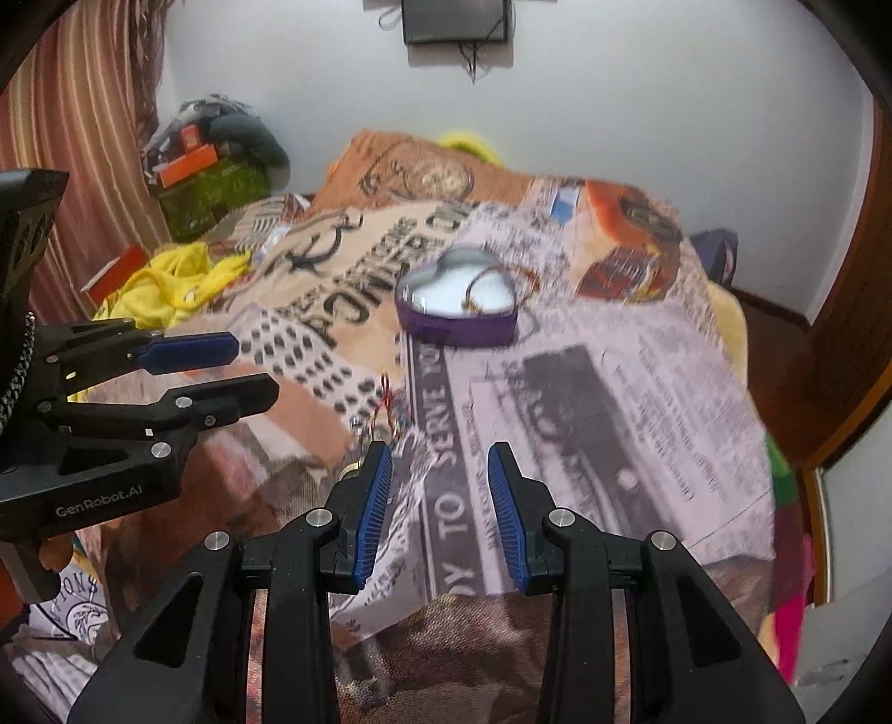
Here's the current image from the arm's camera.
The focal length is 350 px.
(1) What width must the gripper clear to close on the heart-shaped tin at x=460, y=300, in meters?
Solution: The heart-shaped tin at x=460, y=300: about 0.098 meters.
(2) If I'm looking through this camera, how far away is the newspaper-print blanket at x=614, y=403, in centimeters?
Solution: Its depth is about 21.4 centimeters.
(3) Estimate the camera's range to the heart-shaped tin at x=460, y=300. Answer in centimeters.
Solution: 27.8 centimeters from the camera.
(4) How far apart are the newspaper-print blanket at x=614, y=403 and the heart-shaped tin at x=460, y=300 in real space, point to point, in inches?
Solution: Roughly 5.7 inches.
